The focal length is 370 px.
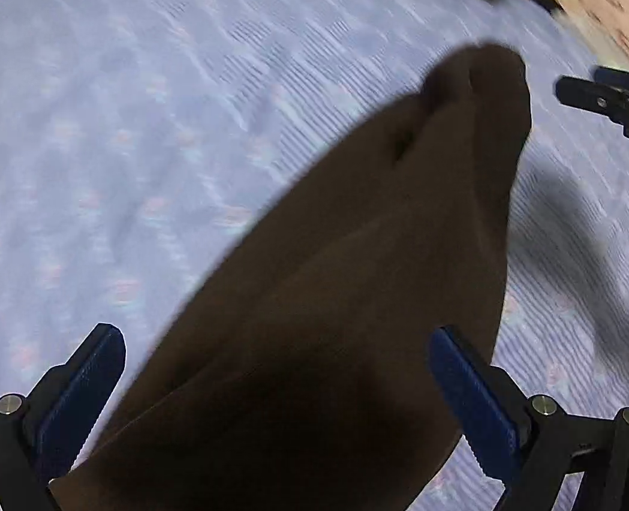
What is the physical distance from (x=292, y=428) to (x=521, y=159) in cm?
32.3

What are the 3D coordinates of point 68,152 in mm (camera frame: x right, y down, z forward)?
(-215, -88, 264)

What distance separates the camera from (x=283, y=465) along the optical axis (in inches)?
6.66

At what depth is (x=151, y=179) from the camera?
0.269 metres

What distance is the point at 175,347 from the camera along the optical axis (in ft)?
0.689

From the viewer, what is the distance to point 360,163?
261 millimetres

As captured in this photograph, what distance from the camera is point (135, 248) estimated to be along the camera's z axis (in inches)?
9.74

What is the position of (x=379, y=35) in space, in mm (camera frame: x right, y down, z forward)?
(79, -245, 360)

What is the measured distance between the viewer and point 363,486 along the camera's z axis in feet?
0.563

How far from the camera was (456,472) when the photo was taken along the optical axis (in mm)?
223

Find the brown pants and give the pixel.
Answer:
(341, 295)

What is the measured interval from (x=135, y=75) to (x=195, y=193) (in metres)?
0.157

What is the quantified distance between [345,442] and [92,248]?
220 millimetres

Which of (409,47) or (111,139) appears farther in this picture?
(409,47)

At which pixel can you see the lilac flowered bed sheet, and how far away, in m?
[71, 116], 0.276 m

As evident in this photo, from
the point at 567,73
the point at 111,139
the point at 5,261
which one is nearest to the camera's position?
the point at 5,261

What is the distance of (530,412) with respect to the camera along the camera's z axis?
0.069 meters

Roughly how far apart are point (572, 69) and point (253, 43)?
470mm

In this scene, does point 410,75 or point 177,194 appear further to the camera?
point 410,75
